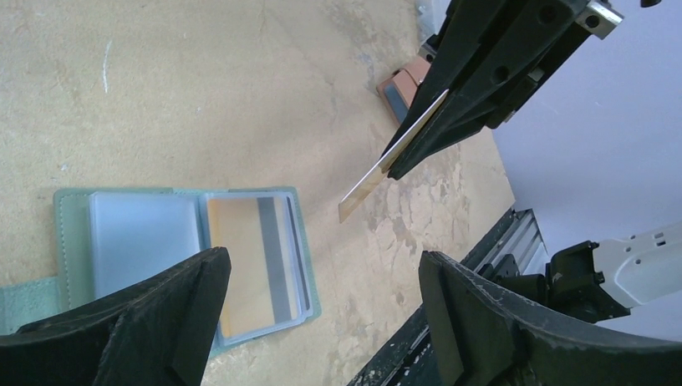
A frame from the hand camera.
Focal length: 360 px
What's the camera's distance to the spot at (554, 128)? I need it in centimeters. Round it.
Roughly 67 cm.
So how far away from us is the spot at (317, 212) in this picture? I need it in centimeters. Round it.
About 31 cm from the camera.
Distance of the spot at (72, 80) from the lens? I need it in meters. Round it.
I'd say 0.20 m.
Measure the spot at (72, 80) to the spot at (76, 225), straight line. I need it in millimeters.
That's roughly 88 mm.
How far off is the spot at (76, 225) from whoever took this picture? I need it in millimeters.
Approximately 173 mm.
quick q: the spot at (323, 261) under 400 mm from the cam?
yes
